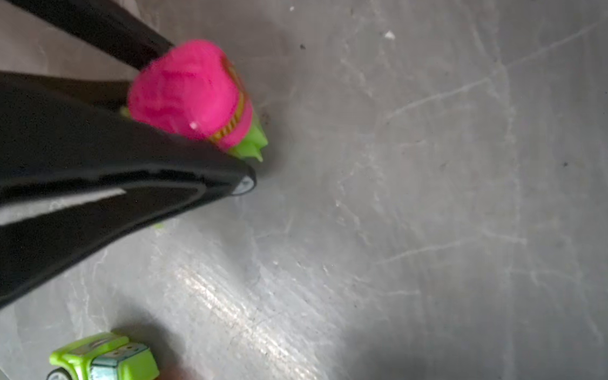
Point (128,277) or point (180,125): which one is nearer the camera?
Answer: Point (180,125).
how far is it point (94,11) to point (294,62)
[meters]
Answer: Approx. 0.065 m.
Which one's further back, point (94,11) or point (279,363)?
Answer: Point (279,363).
